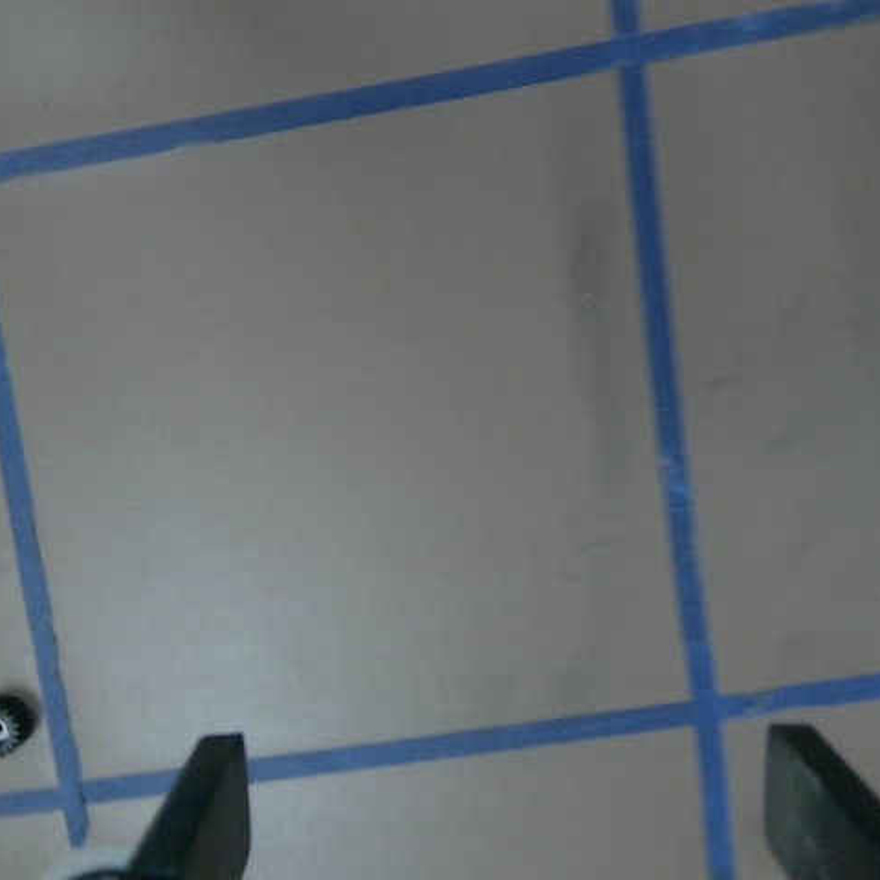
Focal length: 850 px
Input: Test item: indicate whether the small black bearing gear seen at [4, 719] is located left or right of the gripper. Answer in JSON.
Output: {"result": "left"}
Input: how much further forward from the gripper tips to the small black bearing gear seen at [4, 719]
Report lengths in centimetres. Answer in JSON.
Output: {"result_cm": 20.4}
